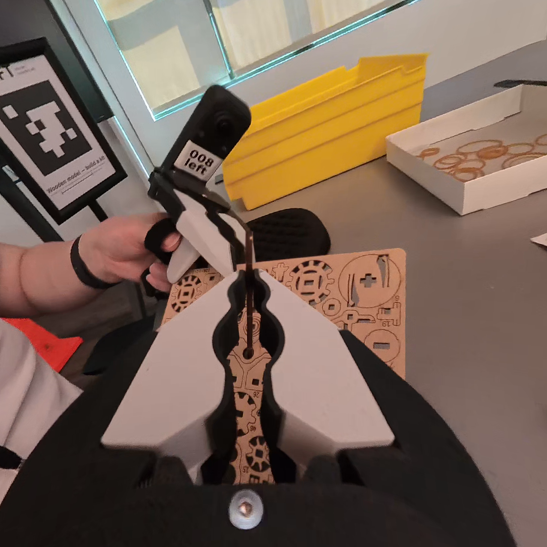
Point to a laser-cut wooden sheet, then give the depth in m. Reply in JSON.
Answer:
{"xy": [358, 289], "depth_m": 0.166}

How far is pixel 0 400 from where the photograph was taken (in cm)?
27.3

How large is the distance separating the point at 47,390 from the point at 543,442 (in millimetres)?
428

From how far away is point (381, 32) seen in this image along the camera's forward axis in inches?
99.09

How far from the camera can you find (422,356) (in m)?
0.20

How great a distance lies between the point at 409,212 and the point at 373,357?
0.962ft

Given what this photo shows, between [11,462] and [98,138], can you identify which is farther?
[98,138]

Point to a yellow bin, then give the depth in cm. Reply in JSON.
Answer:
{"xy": [327, 126], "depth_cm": 42.7}

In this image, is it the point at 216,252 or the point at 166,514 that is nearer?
the point at 166,514

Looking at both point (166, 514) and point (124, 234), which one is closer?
point (166, 514)

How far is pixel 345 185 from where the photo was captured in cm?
44.3

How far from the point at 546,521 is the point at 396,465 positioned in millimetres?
131

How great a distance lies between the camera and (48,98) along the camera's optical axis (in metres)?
0.67

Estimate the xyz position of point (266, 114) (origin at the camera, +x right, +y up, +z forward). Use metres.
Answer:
(-0.018, 0.290, 0.587)

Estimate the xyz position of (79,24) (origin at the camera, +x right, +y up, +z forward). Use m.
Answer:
(-1.352, 1.701, 2.141)

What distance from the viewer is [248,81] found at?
249.2 centimetres

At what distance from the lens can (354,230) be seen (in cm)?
34.7

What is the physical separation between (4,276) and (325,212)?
41.0 cm

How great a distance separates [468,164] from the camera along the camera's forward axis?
1.233 feet
